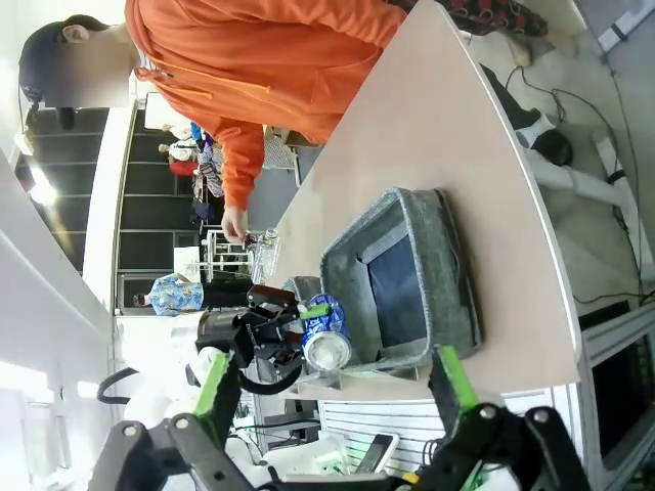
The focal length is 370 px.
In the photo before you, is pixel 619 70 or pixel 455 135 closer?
pixel 455 135

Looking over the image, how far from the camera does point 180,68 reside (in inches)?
25.62

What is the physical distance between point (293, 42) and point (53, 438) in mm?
3646

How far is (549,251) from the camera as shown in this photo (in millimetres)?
337

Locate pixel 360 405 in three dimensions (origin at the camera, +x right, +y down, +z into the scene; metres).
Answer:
(0.097, 0.446, 0.998)

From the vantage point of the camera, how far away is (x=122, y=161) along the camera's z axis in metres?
5.871

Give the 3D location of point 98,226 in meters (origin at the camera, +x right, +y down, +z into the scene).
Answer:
(-3.887, -0.425, 5.406)

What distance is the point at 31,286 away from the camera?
2.462 m

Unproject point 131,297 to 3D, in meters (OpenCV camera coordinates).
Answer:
(-3.358, 0.783, 5.658)

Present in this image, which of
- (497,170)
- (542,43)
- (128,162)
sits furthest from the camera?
(128,162)

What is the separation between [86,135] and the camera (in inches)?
218.94

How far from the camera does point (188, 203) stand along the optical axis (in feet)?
21.383

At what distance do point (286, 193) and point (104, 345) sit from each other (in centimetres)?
372.5

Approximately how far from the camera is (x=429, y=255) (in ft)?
1.389

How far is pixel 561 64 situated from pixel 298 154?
283.8 centimetres

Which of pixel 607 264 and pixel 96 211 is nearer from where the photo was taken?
pixel 607 264

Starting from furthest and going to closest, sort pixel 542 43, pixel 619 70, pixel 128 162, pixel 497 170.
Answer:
1. pixel 128 162
2. pixel 542 43
3. pixel 619 70
4. pixel 497 170

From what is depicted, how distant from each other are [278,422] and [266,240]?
159.8 cm

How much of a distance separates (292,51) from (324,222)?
0.406 metres

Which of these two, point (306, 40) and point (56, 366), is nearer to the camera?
point (306, 40)

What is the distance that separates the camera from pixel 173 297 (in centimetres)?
429.2

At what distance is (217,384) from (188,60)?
720 mm

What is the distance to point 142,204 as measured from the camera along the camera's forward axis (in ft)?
20.143
